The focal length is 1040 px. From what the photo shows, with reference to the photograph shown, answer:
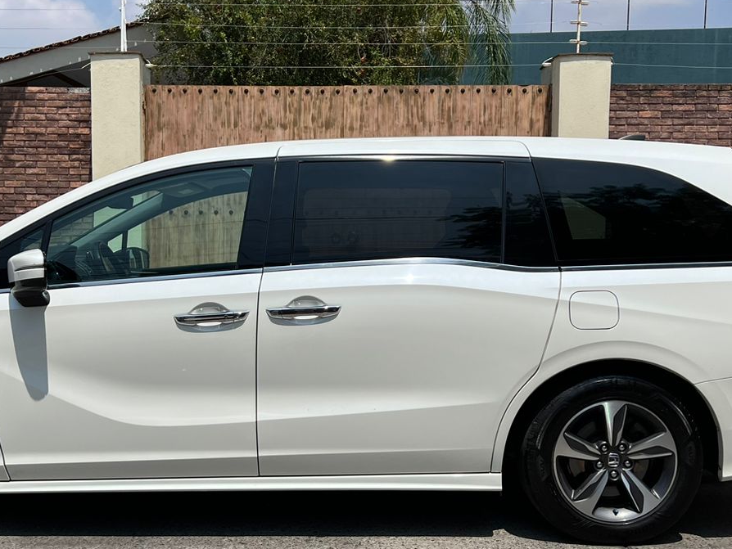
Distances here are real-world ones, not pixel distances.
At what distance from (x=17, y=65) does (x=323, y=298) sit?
16.5m

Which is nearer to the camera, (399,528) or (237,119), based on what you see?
(399,528)

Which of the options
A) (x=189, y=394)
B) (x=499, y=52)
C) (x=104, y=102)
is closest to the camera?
(x=189, y=394)

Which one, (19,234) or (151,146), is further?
(151,146)

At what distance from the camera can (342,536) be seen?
488 cm

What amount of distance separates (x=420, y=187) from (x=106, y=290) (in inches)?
59.3

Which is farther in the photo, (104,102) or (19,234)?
(104,102)

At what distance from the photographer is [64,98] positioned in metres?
10.8

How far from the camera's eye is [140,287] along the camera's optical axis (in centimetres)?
461

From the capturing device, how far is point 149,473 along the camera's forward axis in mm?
4607

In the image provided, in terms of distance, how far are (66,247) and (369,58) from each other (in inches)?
416

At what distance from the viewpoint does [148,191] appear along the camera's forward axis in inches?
192

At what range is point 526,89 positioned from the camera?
1095cm

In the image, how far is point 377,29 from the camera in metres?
14.5

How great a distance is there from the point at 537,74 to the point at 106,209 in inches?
748

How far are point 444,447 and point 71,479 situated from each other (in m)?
1.69

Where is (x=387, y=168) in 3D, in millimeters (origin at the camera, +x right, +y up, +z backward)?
(97, 488, -4855)

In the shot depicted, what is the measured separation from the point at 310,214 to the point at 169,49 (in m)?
11.0

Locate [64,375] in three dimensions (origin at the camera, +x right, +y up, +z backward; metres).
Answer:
(-1.35, -0.45, -4.57)

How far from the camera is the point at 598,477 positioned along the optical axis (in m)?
4.74

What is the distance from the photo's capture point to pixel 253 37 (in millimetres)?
14476

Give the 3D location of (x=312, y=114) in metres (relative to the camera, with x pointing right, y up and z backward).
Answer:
(-0.56, 1.64, -10.73)

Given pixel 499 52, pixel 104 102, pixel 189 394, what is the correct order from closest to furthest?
pixel 189 394, pixel 104 102, pixel 499 52
